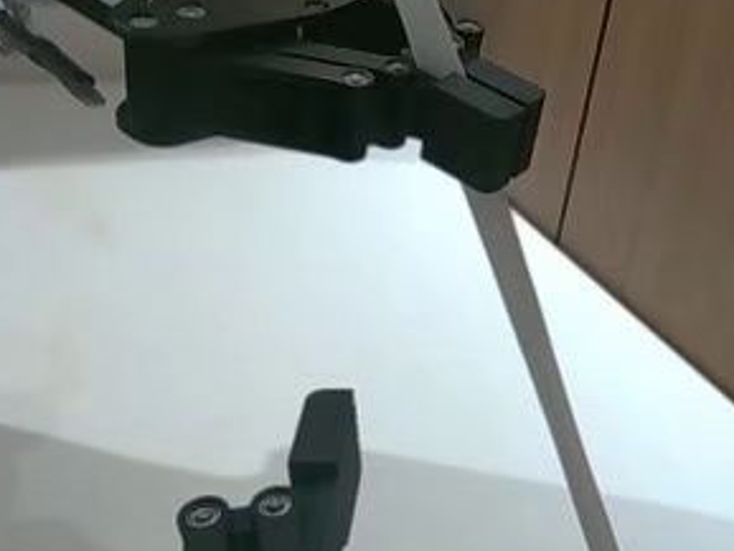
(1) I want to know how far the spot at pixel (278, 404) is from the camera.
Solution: 20.5 inches
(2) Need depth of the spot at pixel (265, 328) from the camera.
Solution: 22.6 inches
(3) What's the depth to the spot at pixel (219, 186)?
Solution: 28.3 inches
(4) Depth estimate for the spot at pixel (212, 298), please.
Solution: 23.6 inches
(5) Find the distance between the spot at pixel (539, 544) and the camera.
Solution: 17.9 inches
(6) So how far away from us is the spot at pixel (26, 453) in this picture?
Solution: 18.8 inches
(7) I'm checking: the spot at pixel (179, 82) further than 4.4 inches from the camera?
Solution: yes
